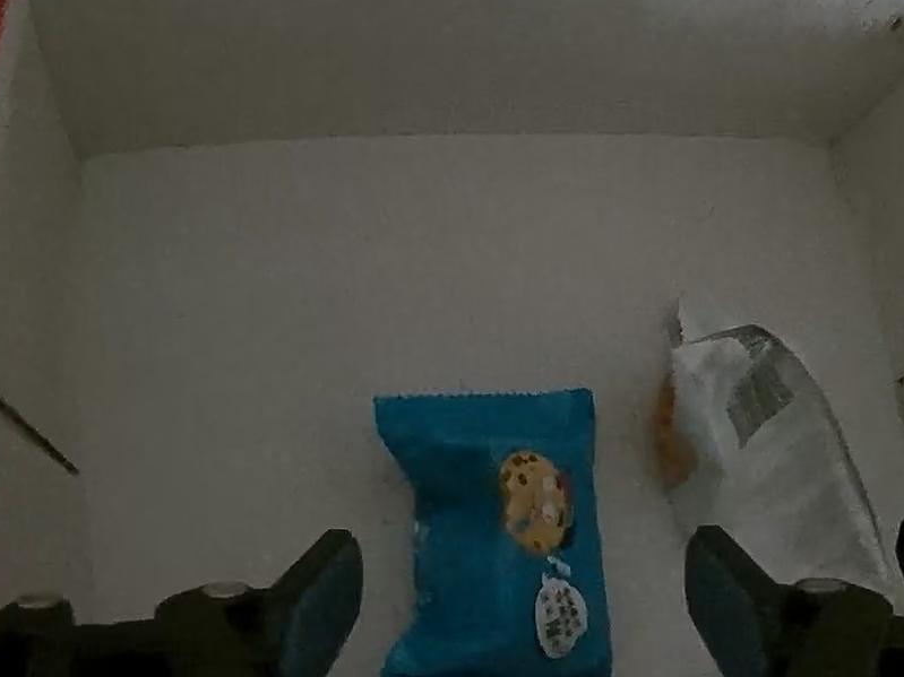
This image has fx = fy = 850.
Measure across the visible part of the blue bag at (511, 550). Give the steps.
Physical size ≈ 4.6 cm
Edges: (415, 555), (600, 547)
Size in pixels = √((600 - 415)² + (555 - 547)²) = 185 px
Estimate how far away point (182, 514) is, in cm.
20.4
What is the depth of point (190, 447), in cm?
21.0
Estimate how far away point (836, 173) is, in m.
0.30
